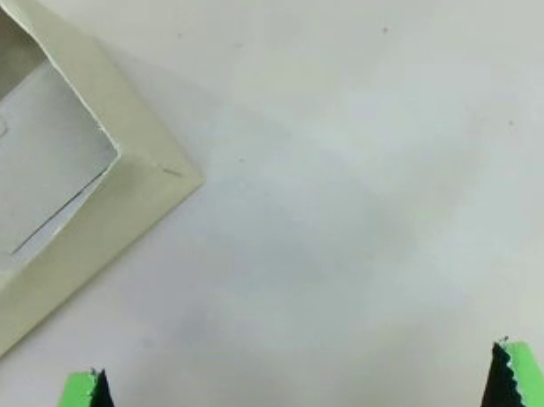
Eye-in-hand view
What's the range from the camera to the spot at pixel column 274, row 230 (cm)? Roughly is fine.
24 centimeters
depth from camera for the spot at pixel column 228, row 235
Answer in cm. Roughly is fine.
24 centimeters
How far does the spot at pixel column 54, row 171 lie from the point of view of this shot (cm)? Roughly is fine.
25 centimeters
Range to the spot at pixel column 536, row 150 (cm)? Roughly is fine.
23 centimeters
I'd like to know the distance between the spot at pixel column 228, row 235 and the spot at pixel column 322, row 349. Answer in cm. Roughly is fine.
6 centimeters
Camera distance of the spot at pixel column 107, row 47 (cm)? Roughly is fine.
25 centimeters
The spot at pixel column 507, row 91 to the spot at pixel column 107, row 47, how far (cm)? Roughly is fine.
16 centimeters
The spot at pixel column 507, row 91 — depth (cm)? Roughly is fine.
23 centimeters
